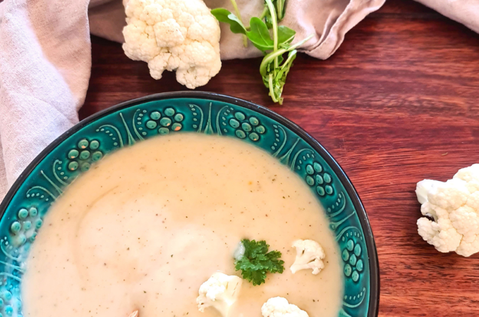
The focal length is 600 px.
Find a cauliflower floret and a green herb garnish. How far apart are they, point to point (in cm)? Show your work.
Cauliflower floret: at (308, 256), depth ≈ 36.4 cm
Green herb garnish: at (258, 261), depth ≈ 36.2 cm
Difference across the image ≈ 3.0 cm
Depth difference = 36.4 - 36.2 = 0.2 cm
Straight-line distance = sqrt(difference across the image^2 + depth difference^2) = sqrt(3.0^2 + 0.2^2) = 3.0 cm
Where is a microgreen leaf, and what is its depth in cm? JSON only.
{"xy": [229, 20], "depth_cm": 37.8}
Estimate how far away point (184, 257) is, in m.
0.372
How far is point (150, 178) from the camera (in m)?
0.383
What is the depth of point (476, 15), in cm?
39.7
